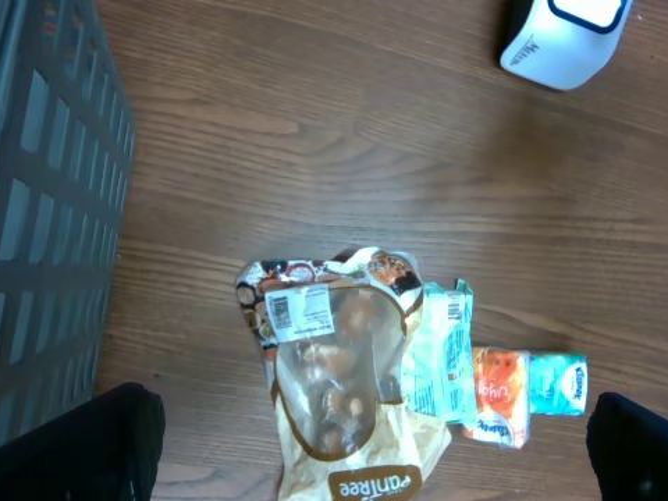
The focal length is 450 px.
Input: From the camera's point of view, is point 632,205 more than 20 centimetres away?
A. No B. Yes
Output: B.
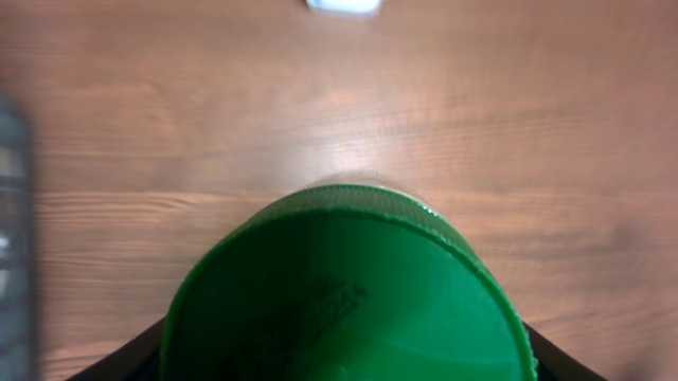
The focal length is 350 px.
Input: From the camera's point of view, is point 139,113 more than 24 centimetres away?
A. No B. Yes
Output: B.
